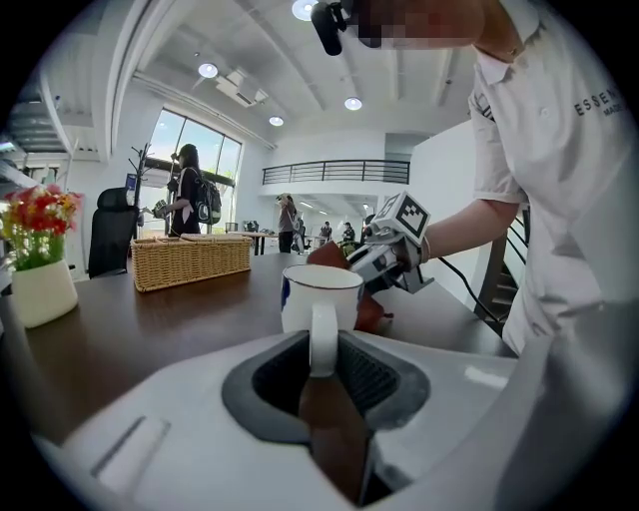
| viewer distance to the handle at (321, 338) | 9 cm |
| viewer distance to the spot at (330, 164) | 524 cm |
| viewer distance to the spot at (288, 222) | 298 cm |
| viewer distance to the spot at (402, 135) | 399 cm |
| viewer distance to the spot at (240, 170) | 557 cm |
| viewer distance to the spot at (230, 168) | 530 cm |
